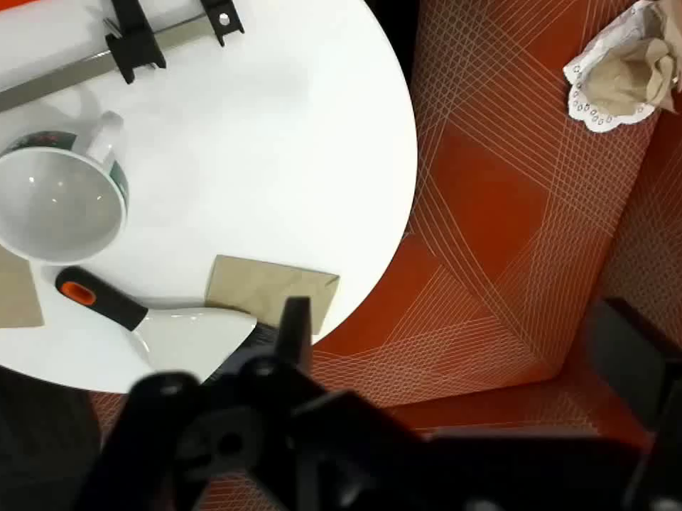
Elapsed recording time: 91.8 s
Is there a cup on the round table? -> Yes, there is a cup on the round table.
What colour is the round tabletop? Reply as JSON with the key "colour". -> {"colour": "white"}
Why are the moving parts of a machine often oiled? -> Oil reduces friction and wear between the parts as they move.
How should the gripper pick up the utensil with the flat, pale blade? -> Grip it firmly by its handle.
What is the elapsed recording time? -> 91.8 s
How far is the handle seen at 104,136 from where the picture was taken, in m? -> Around 0.485 meters.
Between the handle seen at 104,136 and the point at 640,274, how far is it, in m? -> Around 1.103 meters.
